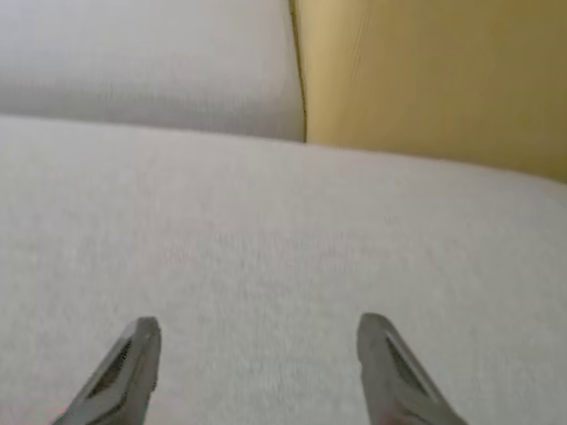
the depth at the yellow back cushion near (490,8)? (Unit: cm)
~48.0 centimetres

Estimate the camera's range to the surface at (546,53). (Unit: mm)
~501 millimetres

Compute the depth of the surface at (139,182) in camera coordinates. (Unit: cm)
~34.7 centimetres

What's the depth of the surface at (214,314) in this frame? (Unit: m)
~0.255 metres

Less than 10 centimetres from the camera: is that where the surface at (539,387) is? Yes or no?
No

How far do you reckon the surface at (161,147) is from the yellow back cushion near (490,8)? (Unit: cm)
~31.7 centimetres

